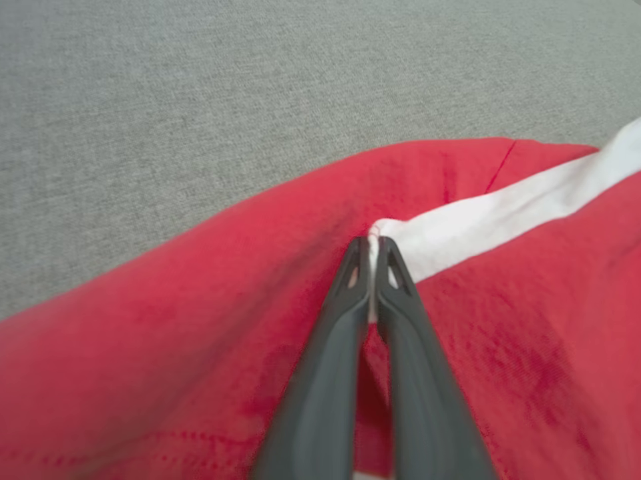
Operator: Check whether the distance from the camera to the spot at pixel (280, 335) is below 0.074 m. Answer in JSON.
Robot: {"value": false}
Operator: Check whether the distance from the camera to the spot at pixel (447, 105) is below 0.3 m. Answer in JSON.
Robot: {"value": true}
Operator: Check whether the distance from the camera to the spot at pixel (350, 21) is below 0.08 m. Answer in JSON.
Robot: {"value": false}
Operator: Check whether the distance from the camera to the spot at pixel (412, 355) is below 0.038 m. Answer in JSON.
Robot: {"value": false}
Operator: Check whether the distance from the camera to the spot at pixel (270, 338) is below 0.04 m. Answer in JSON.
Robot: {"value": false}
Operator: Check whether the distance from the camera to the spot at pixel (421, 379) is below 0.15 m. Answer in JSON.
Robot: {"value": true}
